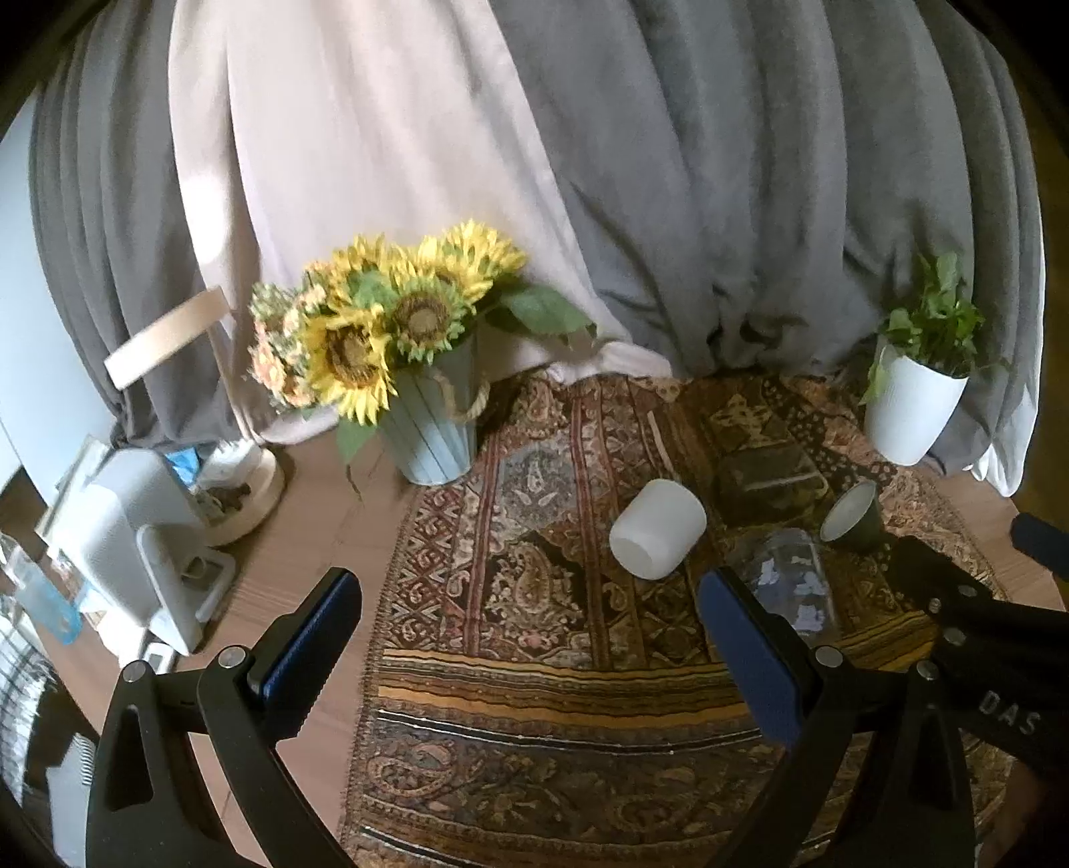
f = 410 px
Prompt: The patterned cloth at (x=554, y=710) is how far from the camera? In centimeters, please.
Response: 25.5

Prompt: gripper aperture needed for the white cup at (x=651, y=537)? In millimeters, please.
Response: 84

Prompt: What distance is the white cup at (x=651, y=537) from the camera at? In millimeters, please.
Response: 306

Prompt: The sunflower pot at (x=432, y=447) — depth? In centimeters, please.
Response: 43.0

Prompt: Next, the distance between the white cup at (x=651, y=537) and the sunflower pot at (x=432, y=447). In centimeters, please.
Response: 24.5

